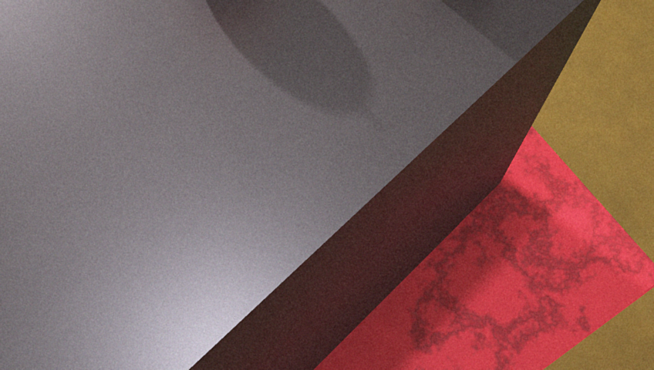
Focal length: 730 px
Which object, the spot at (224, 34) or the spot at (605, 122), has more distance to the camera?
the spot at (605, 122)
Which object, the spot at (274, 360) or the spot at (424, 258), has more distance to the camera?
the spot at (424, 258)
Which object, the spot at (559, 148) or the spot at (71, 112), has more distance to the camera?
the spot at (559, 148)
distance from the spot at (224, 34) to the spot at (274, 360) (m)?
roughly 0.246 metres
depth from camera for the spot at (551, 317)
(Unit: m)
roughly 0.771 metres
I need the actual distance from the spot at (605, 122) to the spot at (424, 258), not the on-screen one. (Unit: m)
roughly 0.995 metres
